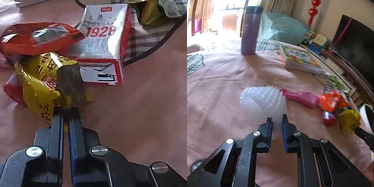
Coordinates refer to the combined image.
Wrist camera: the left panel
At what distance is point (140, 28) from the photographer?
0.21 meters

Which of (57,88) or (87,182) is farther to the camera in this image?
(57,88)

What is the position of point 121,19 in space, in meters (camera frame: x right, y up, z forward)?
(0.028, 0.069, 0.178)

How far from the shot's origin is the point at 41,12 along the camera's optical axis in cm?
28.5

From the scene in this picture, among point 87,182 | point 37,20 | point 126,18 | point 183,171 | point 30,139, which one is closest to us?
point 87,182

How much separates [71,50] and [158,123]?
3.71 inches

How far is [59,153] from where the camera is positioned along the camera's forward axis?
0.08 m

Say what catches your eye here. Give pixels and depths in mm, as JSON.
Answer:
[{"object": "yellow snack bag", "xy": [43, 88], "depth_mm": 124}, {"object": "red-and-white box", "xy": [103, 43], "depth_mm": 164}, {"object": "orange bag", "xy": [36, 39], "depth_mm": 149}]

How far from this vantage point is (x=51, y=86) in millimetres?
123

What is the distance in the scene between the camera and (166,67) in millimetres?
169

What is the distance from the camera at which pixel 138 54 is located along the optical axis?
0.19 m

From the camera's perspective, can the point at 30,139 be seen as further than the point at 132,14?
No

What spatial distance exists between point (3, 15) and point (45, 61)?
0.855 feet

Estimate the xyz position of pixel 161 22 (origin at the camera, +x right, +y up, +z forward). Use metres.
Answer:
(0.077, 0.075, 0.199)

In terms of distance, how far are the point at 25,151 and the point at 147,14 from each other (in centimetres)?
17.9

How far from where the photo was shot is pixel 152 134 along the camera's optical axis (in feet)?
0.46

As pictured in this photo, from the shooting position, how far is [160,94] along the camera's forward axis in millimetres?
156

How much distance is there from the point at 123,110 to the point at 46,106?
63 mm
